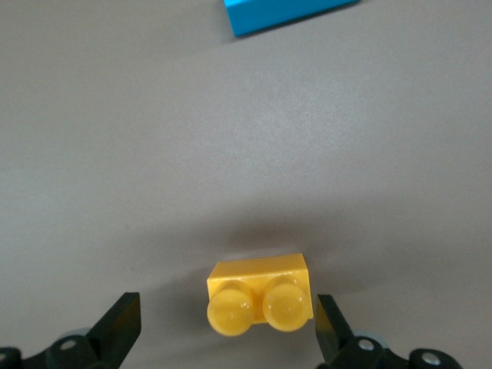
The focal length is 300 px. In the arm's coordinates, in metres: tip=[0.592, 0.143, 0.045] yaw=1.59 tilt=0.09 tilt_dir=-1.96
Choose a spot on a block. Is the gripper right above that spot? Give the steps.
Block: at (259, 297)
Going straight down, the gripper lands at: (229, 299)
Offset right in the image: about 0.015 m
Offset up in the image: about -0.004 m
Image right, in the arm's axes = (cos(yaw), sin(yaw)) = (cos(1.59), sin(1.59)) = (-0.019, 1.000)
Image up, in the arm's axes = (-sin(yaw), cos(yaw)) = (-1.000, -0.019)
Move = offset right * image right + offset up * image up = 0.015 * (-0.019, 1.000) + (-0.004) * (-1.000, -0.019) = (0.004, 0.015) m
Target = tip + move = (0.592, 0.143) + (0.004, 0.015) = (0.596, 0.158) m
Distance to move = sqrt(0.004^2 + 0.015^2) = 0.016 m
Lined up (within 0.02 m)? 0.016 < 0.02, so yes
